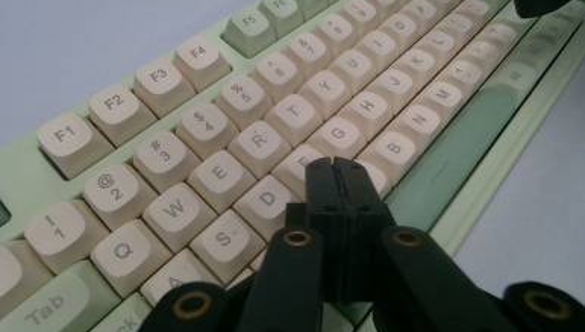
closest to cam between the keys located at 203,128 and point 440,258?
Point 440,258.
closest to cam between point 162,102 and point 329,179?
Point 329,179.
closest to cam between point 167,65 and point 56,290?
Point 56,290.
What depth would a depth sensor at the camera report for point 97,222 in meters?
0.106 metres.
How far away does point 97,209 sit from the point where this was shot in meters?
0.105 metres.
